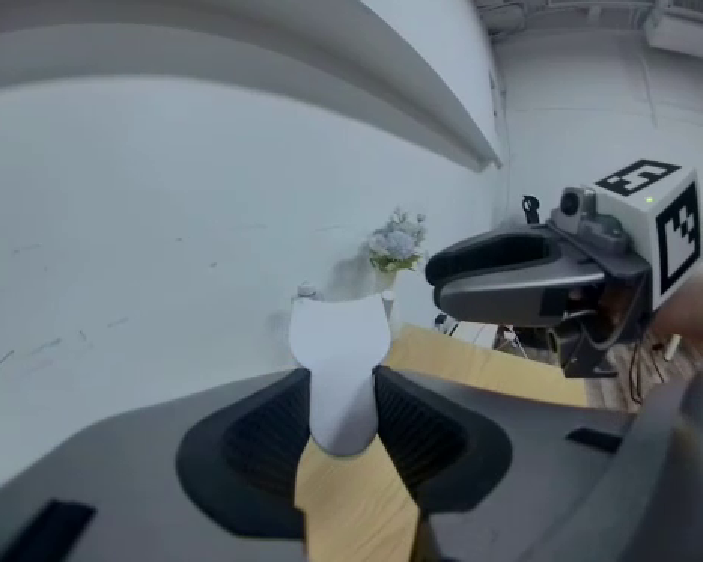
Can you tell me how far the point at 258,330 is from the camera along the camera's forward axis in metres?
0.42

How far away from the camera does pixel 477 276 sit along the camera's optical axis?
0.13 metres

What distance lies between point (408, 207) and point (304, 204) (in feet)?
1.59

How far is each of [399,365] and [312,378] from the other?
464 millimetres

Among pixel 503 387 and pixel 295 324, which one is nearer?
pixel 295 324

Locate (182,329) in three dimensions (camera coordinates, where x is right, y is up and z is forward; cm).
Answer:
(-26.7, -8.3, 30.8)

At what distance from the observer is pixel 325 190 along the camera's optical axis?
0.48m

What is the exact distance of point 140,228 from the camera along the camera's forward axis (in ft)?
0.77

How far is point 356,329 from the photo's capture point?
0.391 feet

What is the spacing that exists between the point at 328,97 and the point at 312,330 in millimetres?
545

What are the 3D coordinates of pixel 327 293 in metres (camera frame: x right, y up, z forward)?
(-0.059, -0.030, 0.554)

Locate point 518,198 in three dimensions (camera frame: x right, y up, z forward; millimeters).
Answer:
(1814, 850, 2063)

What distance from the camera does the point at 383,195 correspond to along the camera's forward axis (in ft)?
2.17

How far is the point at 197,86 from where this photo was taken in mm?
230

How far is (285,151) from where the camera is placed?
0.38m

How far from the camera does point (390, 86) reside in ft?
1.88

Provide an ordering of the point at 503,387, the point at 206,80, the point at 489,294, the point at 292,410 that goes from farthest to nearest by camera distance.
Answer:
the point at 503,387, the point at 206,80, the point at 489,294, the point at 292,410

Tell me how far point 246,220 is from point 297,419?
0.35 metres

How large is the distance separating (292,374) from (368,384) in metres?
0.04

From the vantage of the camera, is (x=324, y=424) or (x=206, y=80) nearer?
(x=324, y=424)

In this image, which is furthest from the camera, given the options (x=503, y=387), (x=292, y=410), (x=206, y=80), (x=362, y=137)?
(x=362, y=137)

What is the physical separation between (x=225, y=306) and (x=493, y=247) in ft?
1.28

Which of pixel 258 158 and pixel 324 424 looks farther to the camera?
pixel 258 158
